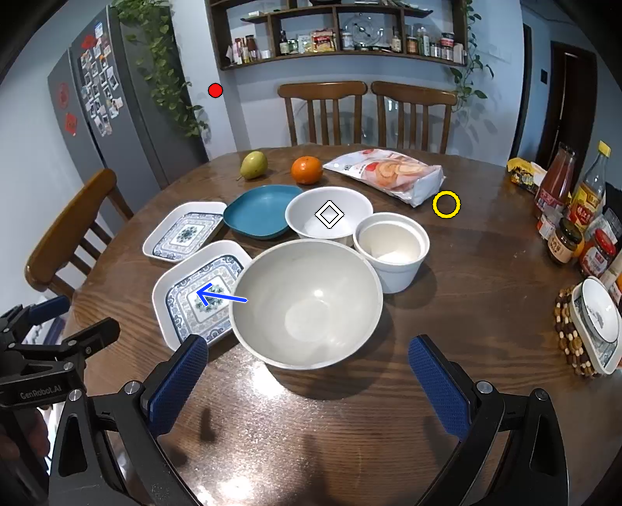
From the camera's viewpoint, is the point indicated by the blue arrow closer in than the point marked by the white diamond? yes
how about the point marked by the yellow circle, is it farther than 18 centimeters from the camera yes
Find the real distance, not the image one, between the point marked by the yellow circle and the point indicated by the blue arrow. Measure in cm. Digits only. 43.7
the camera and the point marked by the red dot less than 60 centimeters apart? no
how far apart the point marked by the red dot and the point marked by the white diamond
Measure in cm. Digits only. 123.8
